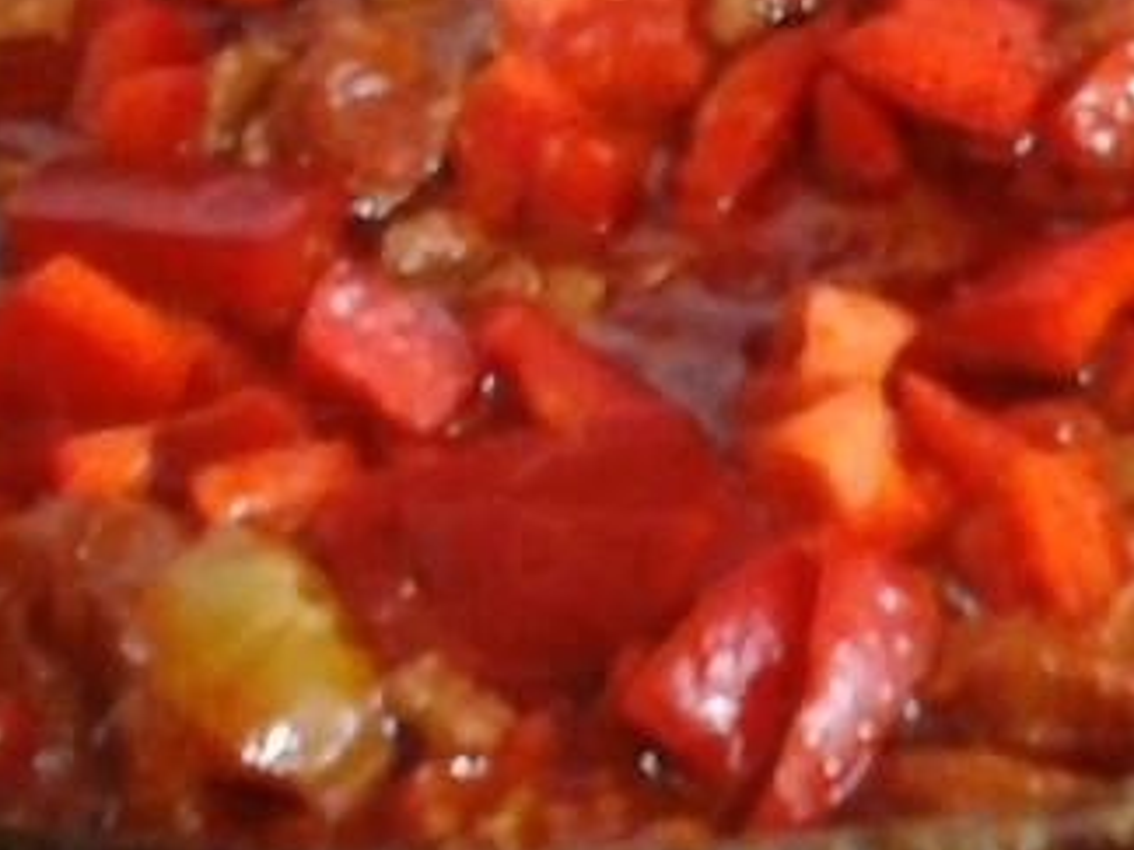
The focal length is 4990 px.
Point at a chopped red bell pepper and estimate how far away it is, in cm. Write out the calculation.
Location: (533, 543)
Opposite edges: (334, 582), (743, 505)
Apparent size = sqrt((743 - 334)**2 + (582 - 505)**2) = 416 px
Actual size ~ 3.9 cm
Depth = focal length * actual size / apparent size = 4990 * 3.9 / 416 = 46.8 cm
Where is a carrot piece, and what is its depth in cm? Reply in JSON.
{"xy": [57, 358], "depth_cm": 49.4}
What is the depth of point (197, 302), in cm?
50.8
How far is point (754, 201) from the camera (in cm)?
51.7
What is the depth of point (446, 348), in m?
0.49
